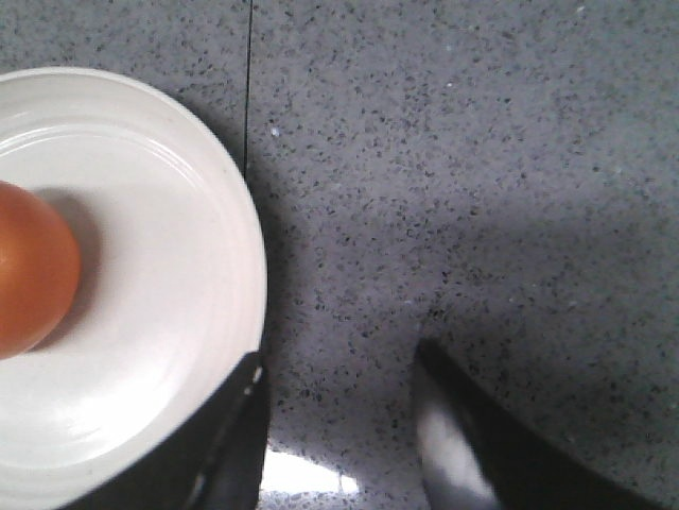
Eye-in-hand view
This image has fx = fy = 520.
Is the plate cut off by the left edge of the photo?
Yes, part of the plate lies beyond the left edge.
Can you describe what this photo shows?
A pale round plate with a smooth, rounded orange-red item on it sits at the left, partly cut off by the edge of the photo. The surface beneath is dark and speckled, with a thin straight line running across part of it. Two blurry dark gripper fingers reach in from the bottom.
I'm wondering how far the orange at 32,281 is from the point at 263,168. Answer in centimetres. Just the number.
10.4
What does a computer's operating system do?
It manages the computer's hardware and lets other programs run on it.
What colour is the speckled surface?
The speckled surface is dark grey.
What's the additional depth of the point at 105,257 compared with the orange at 32,281? Answer in centimetres. Just the number.
4.3
Which is nearer to the camera, would you say: the point at 644,482 or the point at 176,19?
point at 644,482
